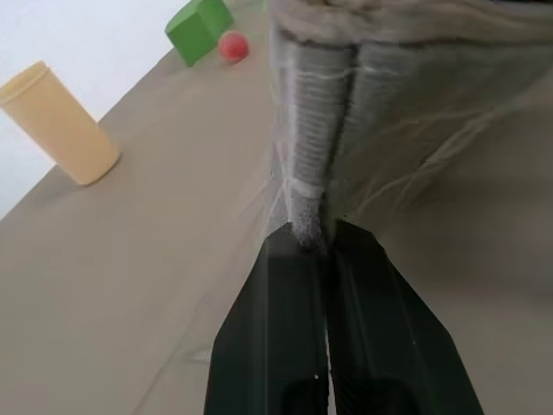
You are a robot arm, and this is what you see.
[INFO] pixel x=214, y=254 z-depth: 0.263 meters
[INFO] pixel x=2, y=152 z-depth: 0.672 meters
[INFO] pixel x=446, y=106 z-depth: 0.075 meters
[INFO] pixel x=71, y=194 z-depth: 0.472 meters
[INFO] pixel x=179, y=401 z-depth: 0.199 meters
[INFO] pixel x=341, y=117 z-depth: 0.064 meters
